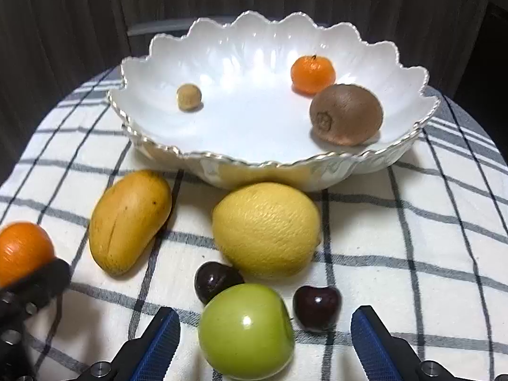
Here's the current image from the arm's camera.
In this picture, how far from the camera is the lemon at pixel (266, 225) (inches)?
6in
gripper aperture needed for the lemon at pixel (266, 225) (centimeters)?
6cm
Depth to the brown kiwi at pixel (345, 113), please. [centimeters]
20cm
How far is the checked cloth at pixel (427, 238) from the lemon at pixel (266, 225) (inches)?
5in
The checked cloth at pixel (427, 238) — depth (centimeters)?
20cm
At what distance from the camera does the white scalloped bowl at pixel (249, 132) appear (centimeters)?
25cm
